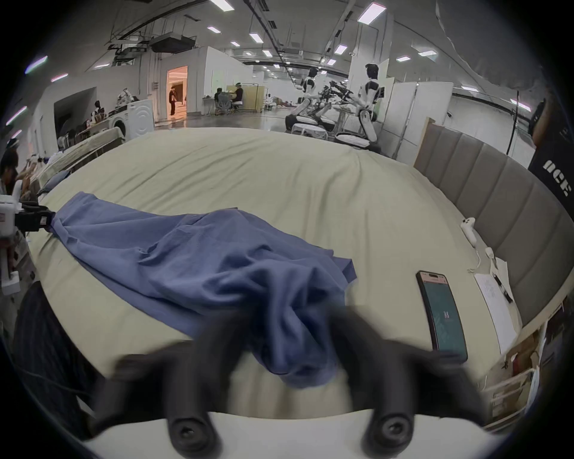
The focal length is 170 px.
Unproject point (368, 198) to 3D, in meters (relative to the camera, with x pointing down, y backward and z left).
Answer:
(-0.077, -0.381, -0.199)

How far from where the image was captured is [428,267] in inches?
9.00

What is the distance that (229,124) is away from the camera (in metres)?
3.984

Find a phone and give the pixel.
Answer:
[441, 313]

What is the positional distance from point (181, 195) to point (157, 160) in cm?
29.3

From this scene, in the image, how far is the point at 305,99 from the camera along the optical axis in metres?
2.978

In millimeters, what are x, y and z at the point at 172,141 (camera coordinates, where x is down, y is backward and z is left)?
(-414, -611, 535)

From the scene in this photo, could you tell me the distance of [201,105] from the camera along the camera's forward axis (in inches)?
200.58

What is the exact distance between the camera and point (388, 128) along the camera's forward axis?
2931 mm

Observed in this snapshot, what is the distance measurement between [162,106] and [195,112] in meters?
1.701

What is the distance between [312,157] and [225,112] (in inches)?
269.76

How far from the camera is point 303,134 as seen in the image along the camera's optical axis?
132.5 centimetres

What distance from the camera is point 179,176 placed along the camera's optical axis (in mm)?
341

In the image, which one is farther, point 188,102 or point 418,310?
point 188,102

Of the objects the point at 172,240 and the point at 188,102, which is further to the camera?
the point at 188,102

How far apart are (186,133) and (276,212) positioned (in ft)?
2.874

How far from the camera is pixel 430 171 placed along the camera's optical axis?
70.4 centimetres
